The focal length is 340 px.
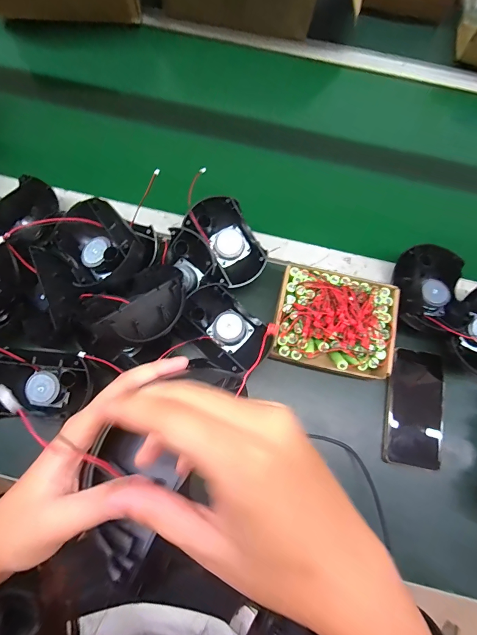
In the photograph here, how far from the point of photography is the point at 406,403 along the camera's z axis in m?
0.486

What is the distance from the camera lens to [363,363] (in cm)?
46.1

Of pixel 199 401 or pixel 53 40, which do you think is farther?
pixel 53 40

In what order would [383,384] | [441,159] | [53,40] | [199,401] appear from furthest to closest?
1. [441,159]
2. [53,40]
3. [383,384]
4. [199,401]

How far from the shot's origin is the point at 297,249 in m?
0.560

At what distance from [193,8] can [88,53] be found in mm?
272

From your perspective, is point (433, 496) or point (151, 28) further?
point (151, 28)

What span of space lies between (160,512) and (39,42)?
3.193ft

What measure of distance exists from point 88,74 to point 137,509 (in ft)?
3.334

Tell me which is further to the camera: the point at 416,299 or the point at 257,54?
the point at 257,54

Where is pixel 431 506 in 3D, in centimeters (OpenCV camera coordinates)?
(26.8, 26.3, 47.1)

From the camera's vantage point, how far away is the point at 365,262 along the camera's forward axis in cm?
55.5

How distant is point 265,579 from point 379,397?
42.2 cm

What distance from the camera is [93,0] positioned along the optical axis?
0.649 meters

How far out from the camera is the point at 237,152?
866mm

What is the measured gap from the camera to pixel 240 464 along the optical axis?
0.123 m

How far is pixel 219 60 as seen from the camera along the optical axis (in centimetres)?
79.5

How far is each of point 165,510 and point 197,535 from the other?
0.017 meters

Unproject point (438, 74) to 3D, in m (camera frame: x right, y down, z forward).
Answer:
(0.411, -0.501, 0.700)

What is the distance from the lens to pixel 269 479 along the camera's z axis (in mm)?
125

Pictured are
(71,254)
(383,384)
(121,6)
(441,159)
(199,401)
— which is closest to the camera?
(199,401)

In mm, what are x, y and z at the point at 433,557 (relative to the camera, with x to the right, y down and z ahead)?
(264, 325, 458)

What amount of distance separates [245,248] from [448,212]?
0.703 m
